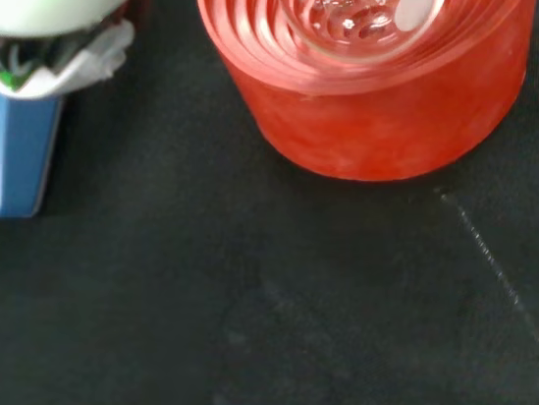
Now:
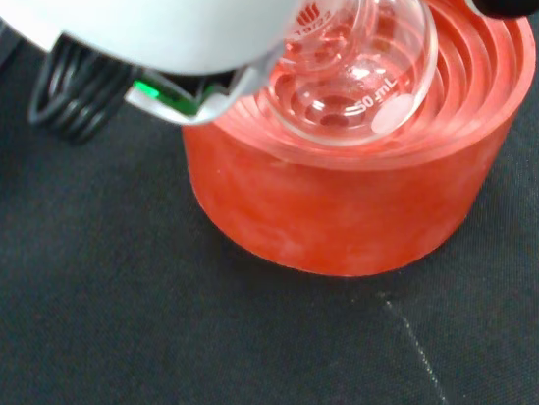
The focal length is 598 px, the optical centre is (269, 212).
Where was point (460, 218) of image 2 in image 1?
[508, 103]
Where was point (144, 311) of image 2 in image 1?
[234, 235]
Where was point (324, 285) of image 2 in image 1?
[383, 189]
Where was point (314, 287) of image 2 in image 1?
[374, 192]
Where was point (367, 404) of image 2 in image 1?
[429, 287]
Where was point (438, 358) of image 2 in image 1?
[493, 238]
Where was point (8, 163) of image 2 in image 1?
[109, 130]
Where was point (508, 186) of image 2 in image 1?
out of view
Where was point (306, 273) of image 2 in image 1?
[366, 181]
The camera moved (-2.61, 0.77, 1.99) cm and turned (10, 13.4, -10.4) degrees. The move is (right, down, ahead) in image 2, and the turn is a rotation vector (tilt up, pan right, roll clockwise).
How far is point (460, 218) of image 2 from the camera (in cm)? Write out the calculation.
Same point in image 1: (508, 103)
Lens distortion: small
Corrected for the turn = (508, 103) rotated by (-10, -13.4, 10.4) degrees = (361, 241)
Disparity in x = 361 - 460 = -99 px
Pixels from centre = 361 - 269 = 92 px
Depth = (focal length · move right - pixels from centre · move ahead) / disparity = (598 · (-2.61) - 92 · 1.99) / (-99) = (-1560.78 - 183.08) / (-99) = -1743.86 / (-99) = 17.6 cm
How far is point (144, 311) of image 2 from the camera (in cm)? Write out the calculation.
Same point in image 1: (234, 235)
Lens distortion: small
Corrected for the turn = (234, 235) rotated by (-10, -13.4, 10.4) degrees = (73, 324)
Disparity in x = 73 - 144 = -71 px
Pixels from centre = 73 - 269 = -196 px
Depth = (focal length · move right - pixels from centre · move ahead) / disparity = (598 · (-2.61) - (-196) · 1.99) / (-71) = (-1560.78 - (-390.04)) / (-71) = -1170.74 / (-71) = 16.5 cm
